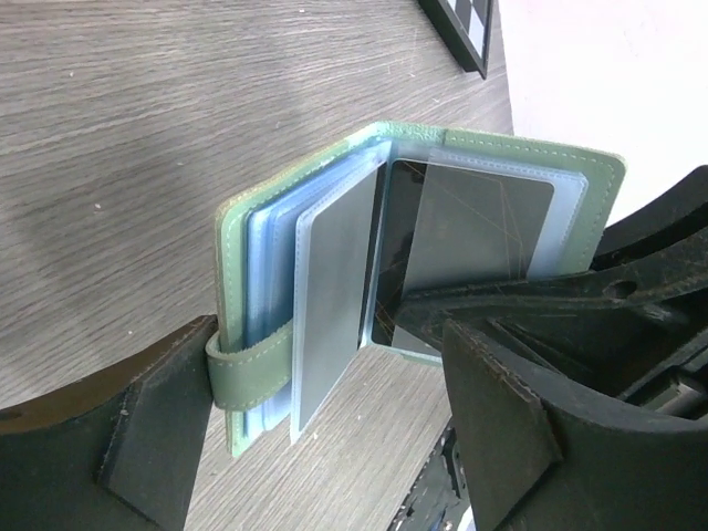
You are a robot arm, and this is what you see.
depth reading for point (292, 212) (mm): 122
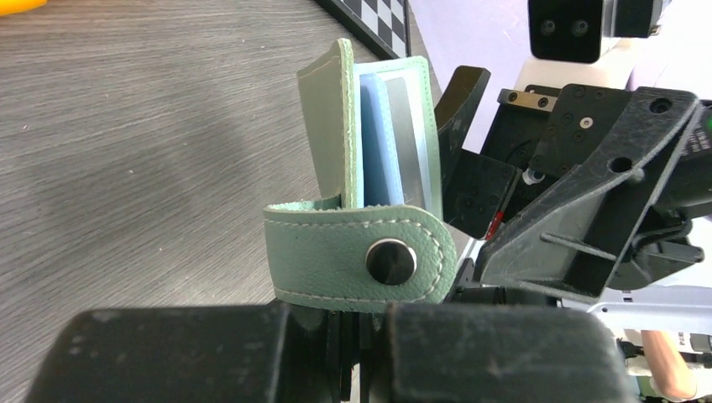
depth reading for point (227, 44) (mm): 311
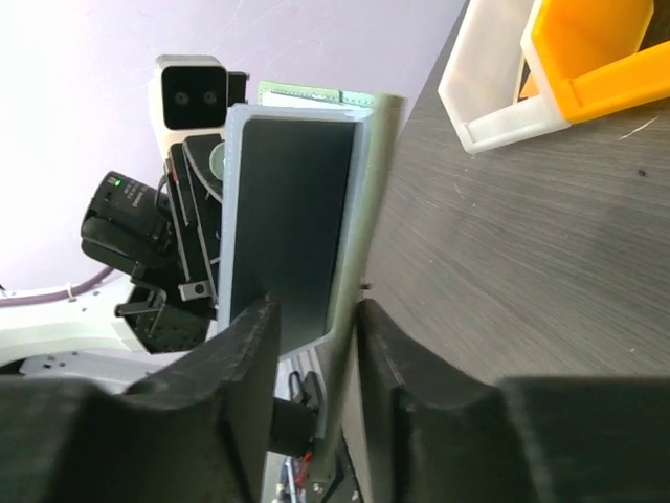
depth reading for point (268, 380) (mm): 107
